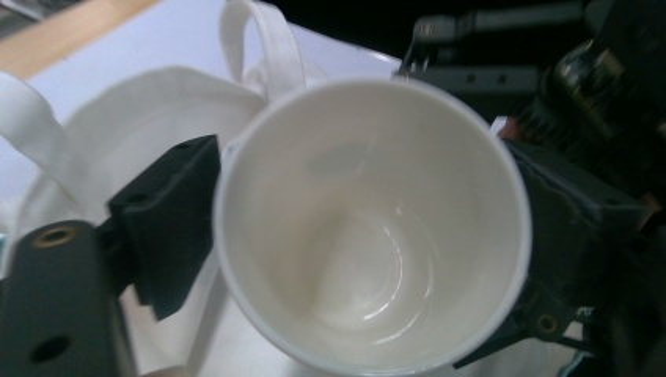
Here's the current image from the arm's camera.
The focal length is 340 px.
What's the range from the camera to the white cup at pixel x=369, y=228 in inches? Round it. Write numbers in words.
Five inches.
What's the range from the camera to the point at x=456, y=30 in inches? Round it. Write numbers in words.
Five inches.
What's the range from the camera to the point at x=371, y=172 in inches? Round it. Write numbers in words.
Five inches.
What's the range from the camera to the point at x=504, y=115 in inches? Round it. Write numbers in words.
Five inches.
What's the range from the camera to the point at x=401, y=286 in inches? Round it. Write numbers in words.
Four inches.
